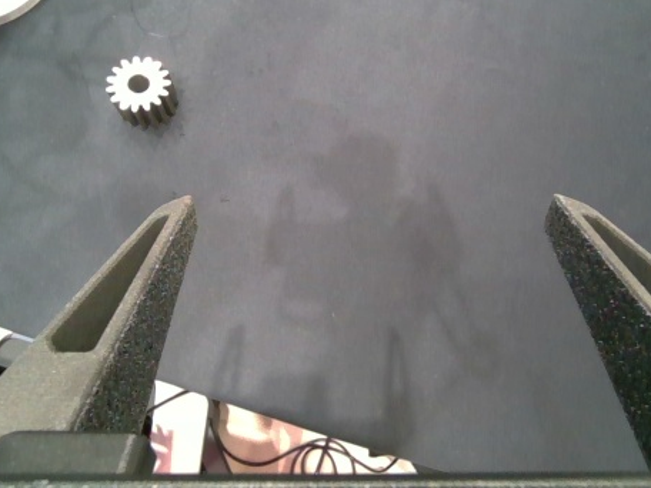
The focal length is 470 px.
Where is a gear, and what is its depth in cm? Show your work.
Pixel: (140, 89)
Opposite edges: (127, 61), (156, 124)
Apparent size = sqrt((156 - 127)^2 + (124 - 61)^2) = 69 px
Actual size: about 4.5 cm
Distance from the camera = focal length * actual size / apparent size = 470 * 4.5 / 69 = 30.7 cm
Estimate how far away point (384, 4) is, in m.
0.37
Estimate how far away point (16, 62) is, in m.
0.33
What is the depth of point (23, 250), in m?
0.30
